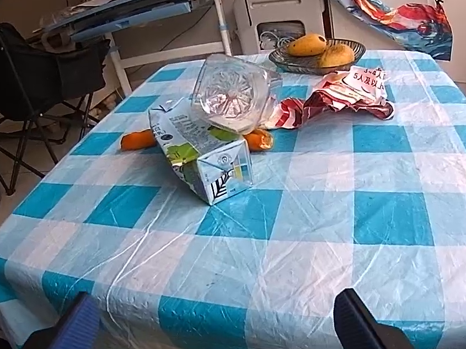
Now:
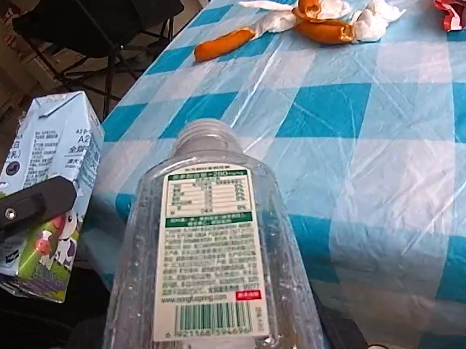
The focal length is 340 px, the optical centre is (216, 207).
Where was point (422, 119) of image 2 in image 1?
[326, 224]
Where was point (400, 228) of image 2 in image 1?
[306, 315]
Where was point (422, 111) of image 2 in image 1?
[327, 216]
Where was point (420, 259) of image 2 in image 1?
[323, 339]
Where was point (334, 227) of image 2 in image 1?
[249, 314]
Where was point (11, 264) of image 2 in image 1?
moved
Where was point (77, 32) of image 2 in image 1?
[1, 91]
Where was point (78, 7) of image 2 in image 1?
[9, 65]
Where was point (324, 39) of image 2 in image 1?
hidden
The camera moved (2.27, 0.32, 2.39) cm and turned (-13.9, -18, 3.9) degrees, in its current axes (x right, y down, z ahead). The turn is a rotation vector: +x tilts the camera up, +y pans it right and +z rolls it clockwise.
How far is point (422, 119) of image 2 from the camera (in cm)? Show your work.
In image 1: (326, 224)
Lens distortion: too large to triangulate
Depth by eye ≈ 15.7 cm
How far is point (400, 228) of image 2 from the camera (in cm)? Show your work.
In image 1: (306, 315)
Lens distortion: too large to triangulate
Depth by eye ≈ 12.9 cm
